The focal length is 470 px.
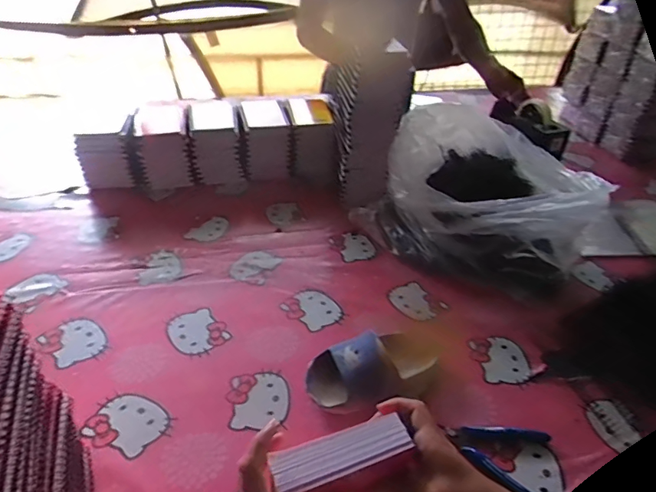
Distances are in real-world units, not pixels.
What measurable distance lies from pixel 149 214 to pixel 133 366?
1.110ft

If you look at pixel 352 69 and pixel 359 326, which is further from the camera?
pixel 352 69

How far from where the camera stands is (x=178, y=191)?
880 millimetres

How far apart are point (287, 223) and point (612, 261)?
22.07 inches

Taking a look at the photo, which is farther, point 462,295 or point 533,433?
point 462,295

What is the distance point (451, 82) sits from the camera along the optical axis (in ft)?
6.488

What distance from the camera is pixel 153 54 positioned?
1802mm

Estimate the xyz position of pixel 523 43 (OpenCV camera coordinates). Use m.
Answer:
(0.819, -0.851, 1.986)

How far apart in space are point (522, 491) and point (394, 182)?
0.479m

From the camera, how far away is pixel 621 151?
1062 mm

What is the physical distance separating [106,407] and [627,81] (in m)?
1.176

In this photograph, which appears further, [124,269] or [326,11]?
[326,11]

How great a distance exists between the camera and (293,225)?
84.9 centimetres

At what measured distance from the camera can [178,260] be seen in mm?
760

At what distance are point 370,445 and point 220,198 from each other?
0.581 m

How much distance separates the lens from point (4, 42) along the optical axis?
1.712 metres

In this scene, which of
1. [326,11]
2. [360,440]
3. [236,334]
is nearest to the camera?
[360,440]

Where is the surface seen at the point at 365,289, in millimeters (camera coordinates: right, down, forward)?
(58, 68, 740)

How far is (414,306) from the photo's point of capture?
703 millimetres

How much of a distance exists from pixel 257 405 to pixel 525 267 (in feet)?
1.473

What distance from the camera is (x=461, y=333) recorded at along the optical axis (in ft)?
2.190

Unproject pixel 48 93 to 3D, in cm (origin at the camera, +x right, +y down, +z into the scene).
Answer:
(-110.3, -60.4, 186.8)

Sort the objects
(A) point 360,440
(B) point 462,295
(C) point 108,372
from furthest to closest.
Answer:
(B) point 462,295 → (C) point 108,372 → (A) point 360,440
